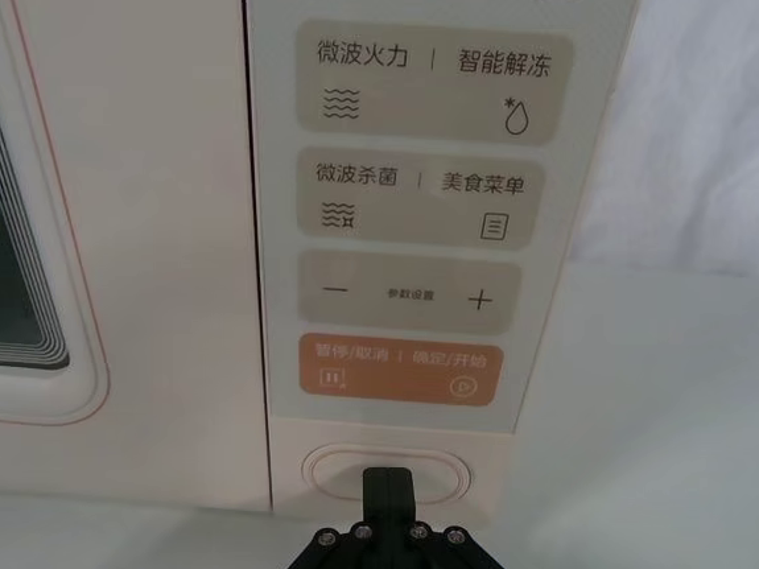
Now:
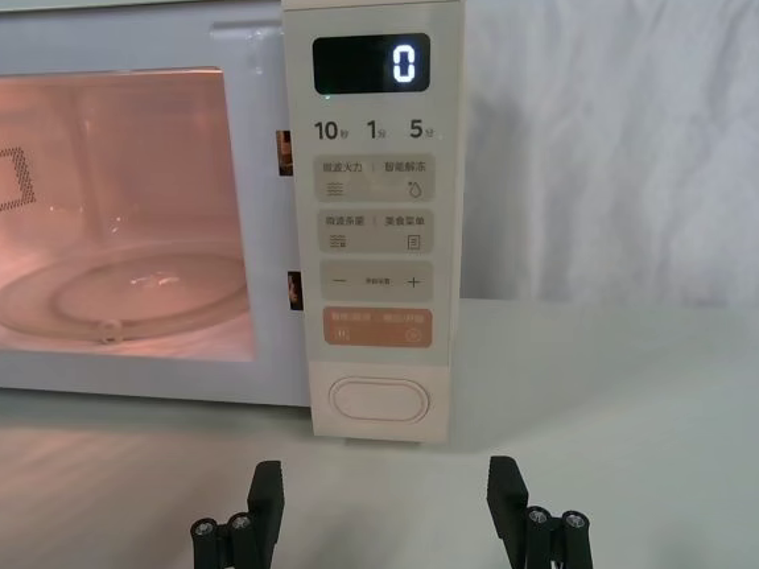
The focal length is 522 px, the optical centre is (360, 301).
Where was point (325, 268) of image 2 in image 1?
[309, 266]
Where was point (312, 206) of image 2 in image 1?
[288, 138]
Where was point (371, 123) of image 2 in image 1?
out of view
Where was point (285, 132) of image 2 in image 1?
out of view
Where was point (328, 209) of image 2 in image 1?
[322, 147]
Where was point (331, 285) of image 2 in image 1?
[320, 297]
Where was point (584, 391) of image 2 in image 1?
[643, 411]
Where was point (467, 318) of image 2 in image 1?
hidden
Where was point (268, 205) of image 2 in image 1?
[191, 130]
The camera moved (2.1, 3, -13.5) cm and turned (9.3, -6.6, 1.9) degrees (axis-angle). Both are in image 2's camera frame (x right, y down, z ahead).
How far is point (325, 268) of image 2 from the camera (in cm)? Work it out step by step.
Same point in image 1: (309, 266)
Lens distortion: small
Corrected for the turn = (309, 266) rotated by (-9.3, 6.6, -1.9) degrees = (370, 352)
Parallax in y = 352 - 268 = 84 px
Pixels from centre = 352 - 301 = 51 px
Depth = (focal length * move down - pixels from centre * move ahead) / parallax = (522 * 3 - 51 * (-13.5)) / 84 = (1566 - (-688.5)) / 84 = 2254.5 / 84 = 26.8 cm
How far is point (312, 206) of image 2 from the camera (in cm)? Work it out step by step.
Same point in image 1: (288, 138)
Lens distortion: small
Corrected for the turn = (288, 138) rotated by (-9.3, 6.6, -1.9) degrees = (346, 230)
Parallax in x = 346 - 312 = 34 px
Pixels from centre = 346 - 360 = -14 px
Depth = (focal length * move right - pixels from centre * move ahead) / parallax = (522 * 2.1 - (-14) * (-13.5)) / 34 = (1096.2 - 189) / 34 = 907.2 / 34 = 26.7 cm
